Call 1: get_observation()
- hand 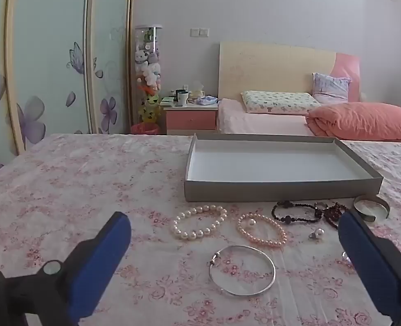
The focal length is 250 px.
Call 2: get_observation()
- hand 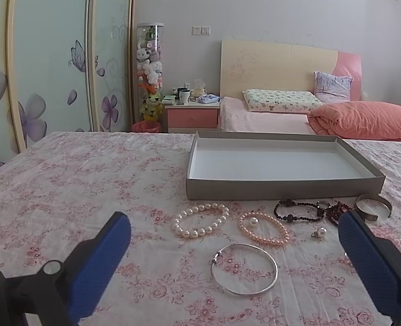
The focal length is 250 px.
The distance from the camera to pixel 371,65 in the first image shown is 2.18 m.
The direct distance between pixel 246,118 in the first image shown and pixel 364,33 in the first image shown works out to 1.79 m.
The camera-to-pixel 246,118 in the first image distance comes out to 1.82 m.
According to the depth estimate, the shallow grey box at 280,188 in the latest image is 0.35 m from the camera.
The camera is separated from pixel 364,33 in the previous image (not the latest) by 2.03 m.
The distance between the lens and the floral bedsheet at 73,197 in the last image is 0.36 m.
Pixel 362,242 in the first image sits 0.08 m from the camera.
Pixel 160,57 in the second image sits 2.14 m from the camera.
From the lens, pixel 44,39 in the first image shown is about 0.98 m away.
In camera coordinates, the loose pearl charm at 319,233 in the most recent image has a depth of 0.28 m.
